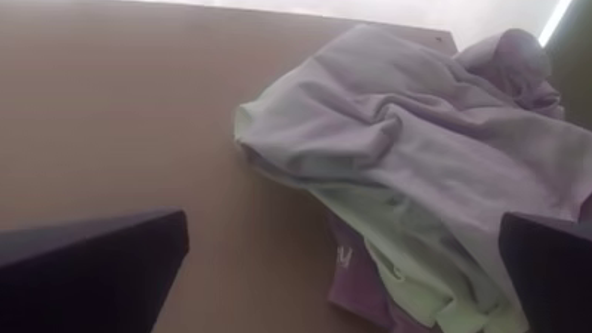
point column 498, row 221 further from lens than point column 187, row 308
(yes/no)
No
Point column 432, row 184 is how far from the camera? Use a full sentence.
The picture puts point column 432, row 184 at a depth of 333 mm.
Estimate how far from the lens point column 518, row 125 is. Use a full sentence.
The picture puts point column 518, row 125 at a depth of 371 mm.
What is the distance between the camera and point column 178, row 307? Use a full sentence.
The range from the camera to point column 178, row 307 is 374 mm.
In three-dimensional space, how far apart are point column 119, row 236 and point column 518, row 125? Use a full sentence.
Measured in 3D, the distance from point column 119, row 236 to point column 518, row 125 is 356 mm.
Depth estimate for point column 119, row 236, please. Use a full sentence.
Judging by eye, point column 119, row 236 is 83 mm from the camera.
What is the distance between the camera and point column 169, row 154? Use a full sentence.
Along the camera's viewing axis, point column 169, row 154 is 452 mm out.
